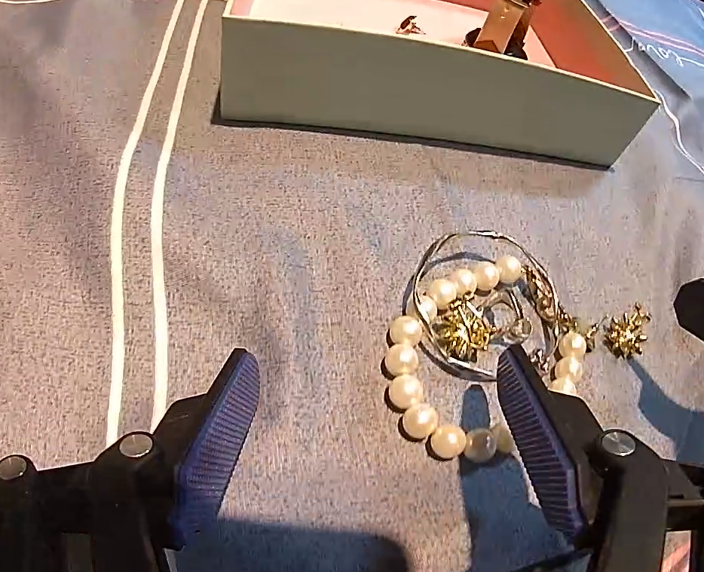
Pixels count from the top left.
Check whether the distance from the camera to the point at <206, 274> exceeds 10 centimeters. yes
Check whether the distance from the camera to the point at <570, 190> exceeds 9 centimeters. yes
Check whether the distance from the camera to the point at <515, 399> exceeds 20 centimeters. no
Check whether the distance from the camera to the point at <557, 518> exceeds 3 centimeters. yes
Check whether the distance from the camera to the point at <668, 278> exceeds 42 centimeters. no
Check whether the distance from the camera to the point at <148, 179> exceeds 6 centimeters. yes
